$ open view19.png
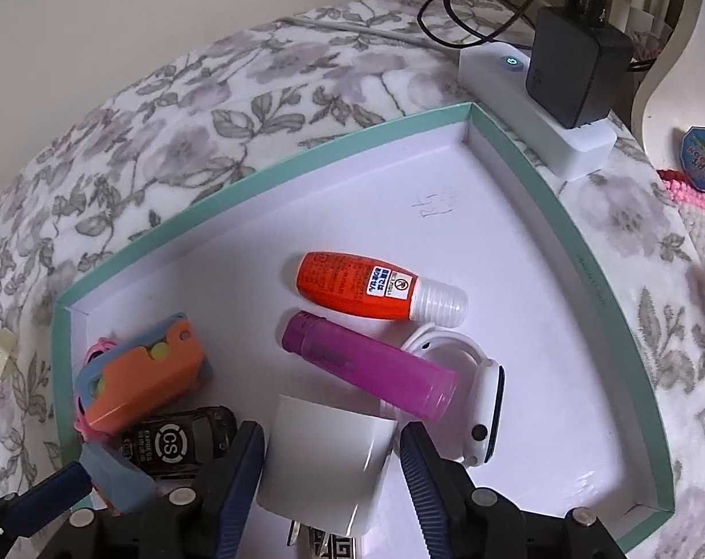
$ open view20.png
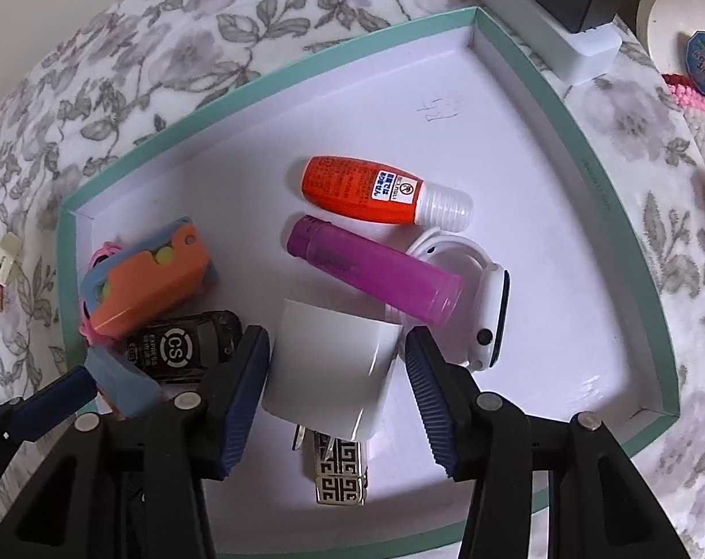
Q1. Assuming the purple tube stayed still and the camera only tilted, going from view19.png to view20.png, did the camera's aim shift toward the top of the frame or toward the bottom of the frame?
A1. toward the bottom of the frame

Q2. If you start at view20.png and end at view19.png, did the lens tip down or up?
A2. up

